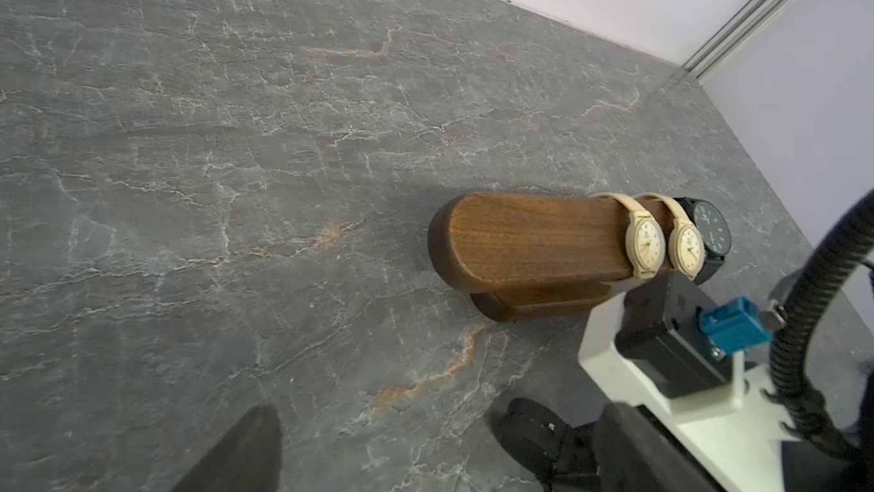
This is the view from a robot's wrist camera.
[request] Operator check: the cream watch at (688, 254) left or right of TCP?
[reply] right
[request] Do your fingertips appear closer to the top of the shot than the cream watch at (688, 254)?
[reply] No.
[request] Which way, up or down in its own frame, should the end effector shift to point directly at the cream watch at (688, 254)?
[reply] Go down.
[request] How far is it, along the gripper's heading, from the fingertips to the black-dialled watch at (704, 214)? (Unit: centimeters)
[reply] 21.4 centimeters or so.
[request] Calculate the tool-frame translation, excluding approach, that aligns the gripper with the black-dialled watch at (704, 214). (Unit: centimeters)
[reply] Move 20.4 centimeters right and 7.4 centimeters down.
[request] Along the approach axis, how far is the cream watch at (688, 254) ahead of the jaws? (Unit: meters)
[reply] 0.180 meters forward.
